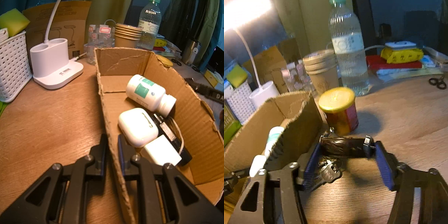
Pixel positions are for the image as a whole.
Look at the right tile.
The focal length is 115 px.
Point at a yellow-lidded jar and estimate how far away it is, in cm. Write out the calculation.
Location: (339, 110)
Edge pixels: (325, 114), (356, 108)
Size in the image = sqrt((356 - 325)^2 + (114 - 108)^2) = 32 px
Actual size ≈ 4.5 cm
Distance from the camera = focal length * actual size / size in the image = 115 * 4.5 / 32 = 16.2 cm
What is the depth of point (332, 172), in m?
0.142
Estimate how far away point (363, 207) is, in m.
0.101
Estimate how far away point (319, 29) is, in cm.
30.2
